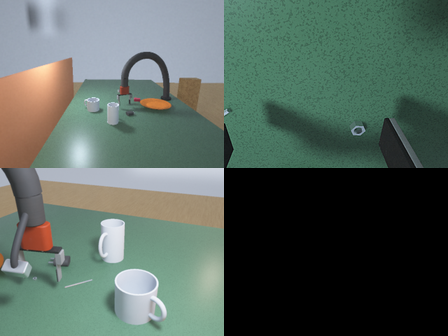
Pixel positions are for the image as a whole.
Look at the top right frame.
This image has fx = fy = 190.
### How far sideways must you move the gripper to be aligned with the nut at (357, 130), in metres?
0.04 m to the right

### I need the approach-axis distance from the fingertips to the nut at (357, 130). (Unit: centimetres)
around 3 cm

